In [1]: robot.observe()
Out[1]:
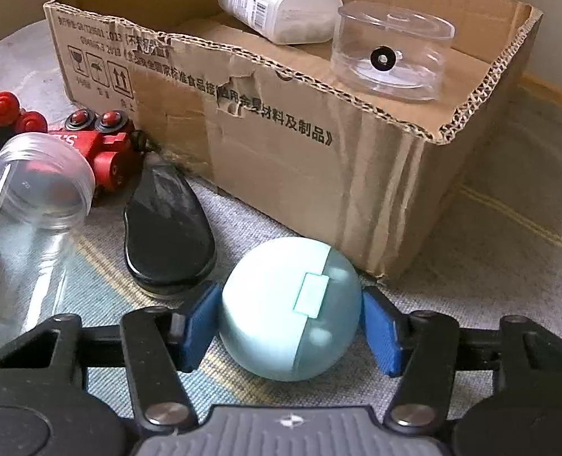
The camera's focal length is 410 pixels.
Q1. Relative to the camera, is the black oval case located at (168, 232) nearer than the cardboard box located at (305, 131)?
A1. No.

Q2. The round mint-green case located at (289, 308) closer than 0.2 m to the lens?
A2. Yes.

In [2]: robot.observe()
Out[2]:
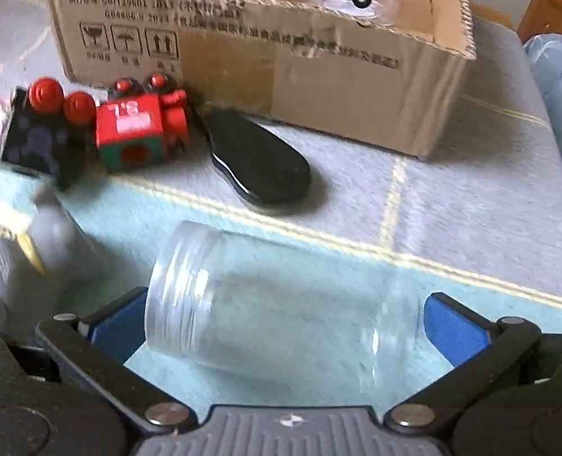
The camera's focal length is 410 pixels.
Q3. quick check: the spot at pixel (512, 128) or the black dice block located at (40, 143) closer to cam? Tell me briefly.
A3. Going with the black dice block located at (40, 143).

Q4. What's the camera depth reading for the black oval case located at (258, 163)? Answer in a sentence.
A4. I'd estimate 0.212 m.

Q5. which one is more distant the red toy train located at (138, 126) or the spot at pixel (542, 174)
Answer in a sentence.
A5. The spot at pixel (542, 174) sits farther back.

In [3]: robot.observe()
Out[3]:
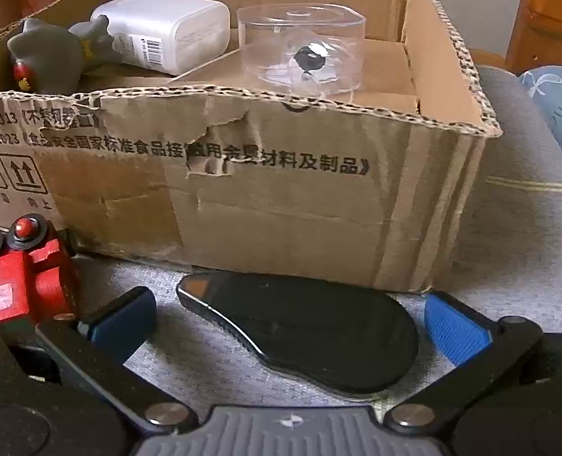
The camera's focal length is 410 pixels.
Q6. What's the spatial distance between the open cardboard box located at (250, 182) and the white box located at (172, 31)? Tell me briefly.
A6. About 0.157 m.

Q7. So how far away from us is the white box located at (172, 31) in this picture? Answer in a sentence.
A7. The depth is 0.225 m.

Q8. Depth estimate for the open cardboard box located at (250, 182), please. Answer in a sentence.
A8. It's about 0.123 m away.

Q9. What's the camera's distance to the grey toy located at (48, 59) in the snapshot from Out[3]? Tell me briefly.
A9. Around 0.194 m.

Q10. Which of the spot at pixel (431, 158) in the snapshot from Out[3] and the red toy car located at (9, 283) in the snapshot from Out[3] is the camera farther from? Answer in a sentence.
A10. The red toy car located at (9, 283) in the snapshot from Out[3] is more distant.

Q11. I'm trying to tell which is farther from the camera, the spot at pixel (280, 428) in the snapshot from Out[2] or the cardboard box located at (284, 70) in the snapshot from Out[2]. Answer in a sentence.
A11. It's the cardboard box located at (284, 70) in the snapshot from Out[2].

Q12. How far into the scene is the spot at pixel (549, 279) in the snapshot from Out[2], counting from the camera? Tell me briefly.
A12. 0.200 m from the camera.

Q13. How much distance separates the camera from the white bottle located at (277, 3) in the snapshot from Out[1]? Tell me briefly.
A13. Somewhere near 0.257 m.

